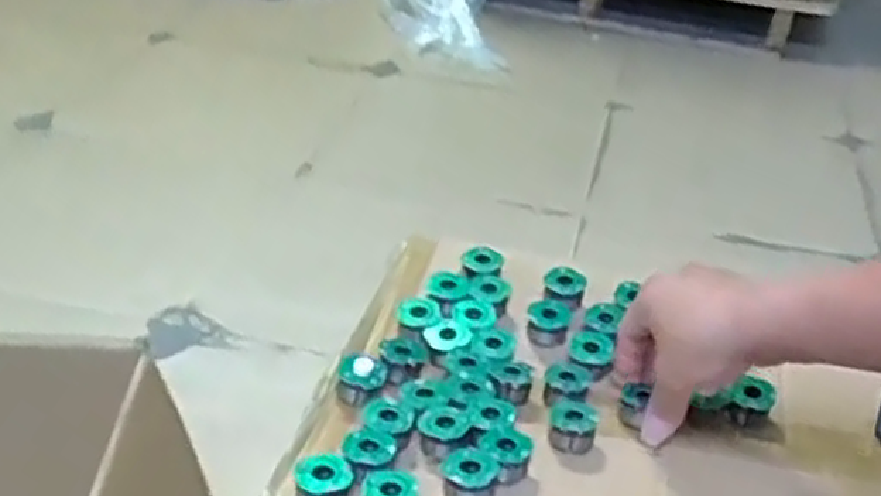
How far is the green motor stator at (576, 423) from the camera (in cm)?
65.1
